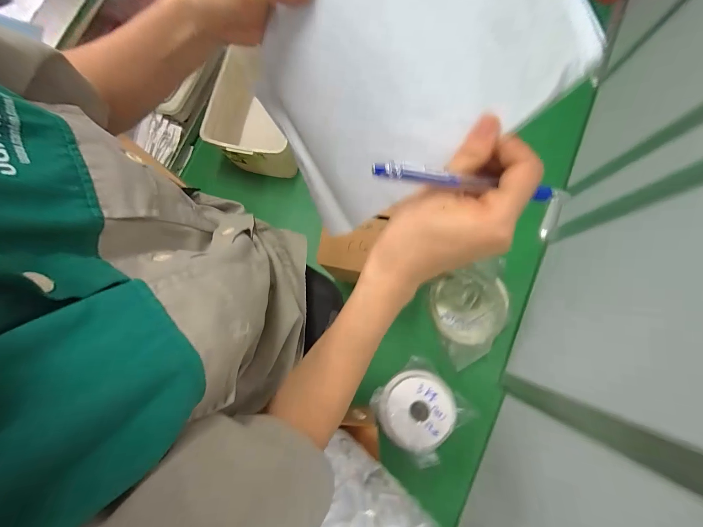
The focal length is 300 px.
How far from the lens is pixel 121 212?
0.228 meters

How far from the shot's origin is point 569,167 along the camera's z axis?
2.137m

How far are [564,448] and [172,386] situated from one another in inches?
49.28

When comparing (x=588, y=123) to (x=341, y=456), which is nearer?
(x=341, y=456)

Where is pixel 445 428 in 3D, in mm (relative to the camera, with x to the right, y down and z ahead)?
(386, 679, 1226)

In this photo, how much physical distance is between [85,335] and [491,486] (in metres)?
1.422

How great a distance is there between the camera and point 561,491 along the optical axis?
2.934ft

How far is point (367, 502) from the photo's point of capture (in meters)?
0.865

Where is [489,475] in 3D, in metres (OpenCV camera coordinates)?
(0.537, 0.822, 1.158)

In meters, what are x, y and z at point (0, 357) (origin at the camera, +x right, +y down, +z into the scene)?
(-0.164, 0.044, 0.140)

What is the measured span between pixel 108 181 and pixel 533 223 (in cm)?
144.9

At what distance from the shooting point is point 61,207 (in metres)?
0.195

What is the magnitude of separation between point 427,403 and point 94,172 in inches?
52.41

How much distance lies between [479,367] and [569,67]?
4.912 ft

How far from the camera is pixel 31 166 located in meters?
0.191

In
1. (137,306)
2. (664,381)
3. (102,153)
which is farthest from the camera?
(664,381)

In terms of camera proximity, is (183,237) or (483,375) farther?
(483,375)

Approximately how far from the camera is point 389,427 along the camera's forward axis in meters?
1.236

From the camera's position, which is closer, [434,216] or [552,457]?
[434,216]

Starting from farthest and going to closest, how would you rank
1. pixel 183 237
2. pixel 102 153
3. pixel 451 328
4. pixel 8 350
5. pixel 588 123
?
pixel 588 123
pixel 451 328
pixel 183 237
pixel 102 153
pixel 8 350

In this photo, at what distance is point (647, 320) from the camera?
954 millimetres

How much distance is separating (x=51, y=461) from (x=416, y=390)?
130.1 cm

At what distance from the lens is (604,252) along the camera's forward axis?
41.78 inches
